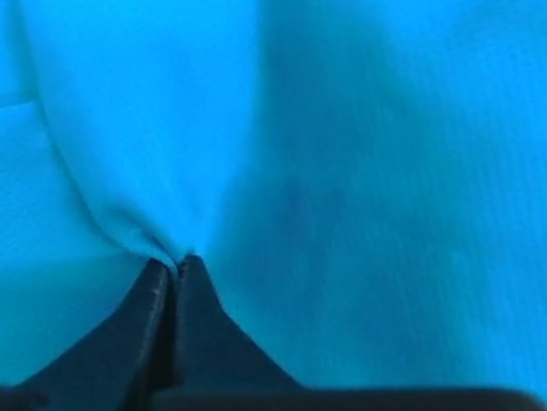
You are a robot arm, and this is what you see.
Q1. Work out how far point <201, 173> is from the camera's viewpoint. Reply in plain English.
A1. 152 millimetres from the camera.

Q2. Camera distance of point <19, 166>? Reply in plain English.
A2. Its depth is about 142 millimetres.

Q3. Which one is closer up, point <57, 389> or point <313, 120>? Reply in plain English.
A3. Point <57, 389> is the nearer one.

